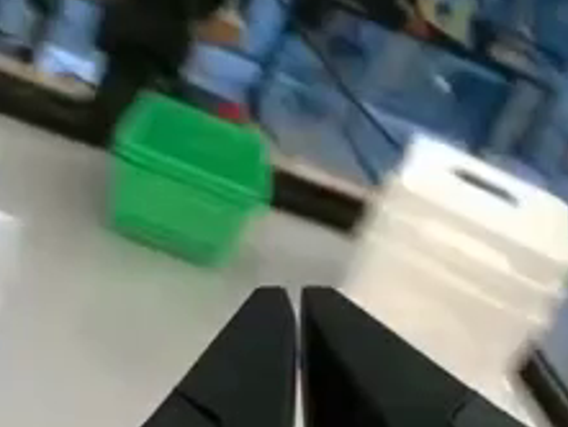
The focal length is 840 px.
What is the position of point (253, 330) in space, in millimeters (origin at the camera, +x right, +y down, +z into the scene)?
(-3, 13, 91)

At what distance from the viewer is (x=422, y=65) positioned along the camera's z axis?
3.960m

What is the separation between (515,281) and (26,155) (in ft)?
1.277

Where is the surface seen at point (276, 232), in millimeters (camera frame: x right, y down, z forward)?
(-8, 17, 747)

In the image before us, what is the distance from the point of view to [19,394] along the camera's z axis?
0.407 metres

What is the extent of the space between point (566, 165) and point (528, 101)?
1.316 ft

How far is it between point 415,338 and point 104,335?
0.221 meters

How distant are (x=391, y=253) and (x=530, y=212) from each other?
0.423 ft

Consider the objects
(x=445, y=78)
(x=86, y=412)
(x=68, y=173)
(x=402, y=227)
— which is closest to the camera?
(x=86, y=412)

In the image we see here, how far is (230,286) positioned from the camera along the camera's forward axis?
24.12 inches

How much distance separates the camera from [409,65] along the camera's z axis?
3.953m

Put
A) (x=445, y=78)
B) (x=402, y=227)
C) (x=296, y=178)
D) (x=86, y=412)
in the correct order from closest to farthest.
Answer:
(x=86, y=412) → (x=402, y=227) → (x=296, y=178) → (x=445, y=78)

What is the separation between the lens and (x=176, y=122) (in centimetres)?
70.4

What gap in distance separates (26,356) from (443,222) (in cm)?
27.8

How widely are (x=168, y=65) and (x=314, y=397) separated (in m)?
0.665

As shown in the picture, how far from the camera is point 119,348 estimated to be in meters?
0.482

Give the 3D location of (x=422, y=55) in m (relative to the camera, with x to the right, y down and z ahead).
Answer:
(0.641, -0.738, 3.943)

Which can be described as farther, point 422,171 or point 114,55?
point 114,55

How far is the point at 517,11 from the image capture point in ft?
12.826

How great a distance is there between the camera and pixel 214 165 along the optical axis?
718 millimetres

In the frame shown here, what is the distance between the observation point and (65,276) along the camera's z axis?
0.529 m

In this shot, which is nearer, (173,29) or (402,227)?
(402,227)

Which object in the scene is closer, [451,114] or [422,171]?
[422,171]
